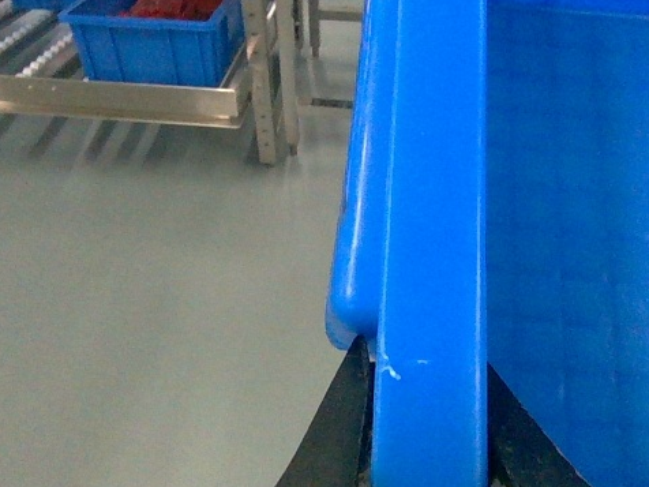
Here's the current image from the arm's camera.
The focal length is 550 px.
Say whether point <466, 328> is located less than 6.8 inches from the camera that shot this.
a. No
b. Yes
b.
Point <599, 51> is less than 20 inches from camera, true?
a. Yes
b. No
a.
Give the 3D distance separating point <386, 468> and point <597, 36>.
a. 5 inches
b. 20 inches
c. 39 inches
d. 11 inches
d.
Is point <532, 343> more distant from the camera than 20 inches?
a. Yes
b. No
b.
